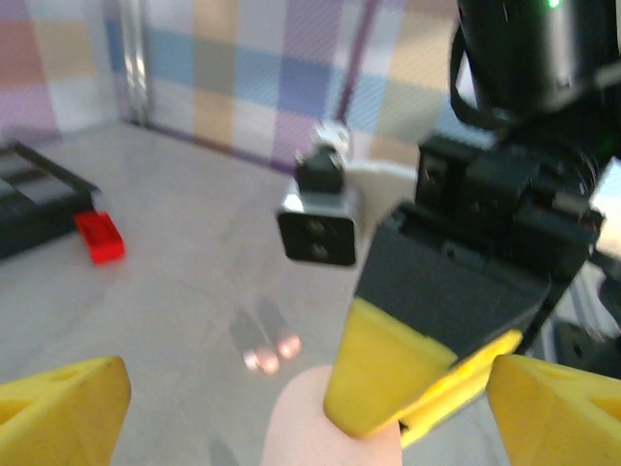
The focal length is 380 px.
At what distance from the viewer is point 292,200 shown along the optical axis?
18.8 centimetres

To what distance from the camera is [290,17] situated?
0.580 metres

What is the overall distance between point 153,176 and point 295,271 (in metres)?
0.280

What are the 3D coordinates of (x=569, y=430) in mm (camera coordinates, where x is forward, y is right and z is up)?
(67, 47, -35)

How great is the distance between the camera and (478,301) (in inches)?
4.54

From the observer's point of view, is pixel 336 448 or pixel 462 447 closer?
pixel 336 448

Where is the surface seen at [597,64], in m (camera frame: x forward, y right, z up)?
(0.155, 0.120, 0.070)

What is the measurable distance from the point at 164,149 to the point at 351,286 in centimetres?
41.5

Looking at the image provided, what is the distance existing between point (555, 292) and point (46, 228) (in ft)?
1.430

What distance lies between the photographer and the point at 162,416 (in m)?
0.260

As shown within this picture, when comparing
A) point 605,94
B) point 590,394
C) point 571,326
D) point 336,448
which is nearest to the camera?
point 590,394

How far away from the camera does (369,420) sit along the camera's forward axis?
109mm

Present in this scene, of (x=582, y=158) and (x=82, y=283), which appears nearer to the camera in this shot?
(x=582, y=158)

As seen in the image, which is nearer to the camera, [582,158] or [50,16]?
[582,158]

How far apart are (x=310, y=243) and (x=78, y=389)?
0.439 ft

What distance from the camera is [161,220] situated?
18.01 inches

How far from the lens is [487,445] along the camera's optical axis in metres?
0.276

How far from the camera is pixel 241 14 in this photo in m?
0.608

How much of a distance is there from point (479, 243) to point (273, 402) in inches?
8.14

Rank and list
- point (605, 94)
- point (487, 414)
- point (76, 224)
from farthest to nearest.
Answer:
point (76, 224), point (487, 414), point (605, 94)

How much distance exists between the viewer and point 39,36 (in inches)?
21.98

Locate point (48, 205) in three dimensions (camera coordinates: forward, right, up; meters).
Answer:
(0.381, -0.260, 0.029)

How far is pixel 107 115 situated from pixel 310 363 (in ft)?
2.091
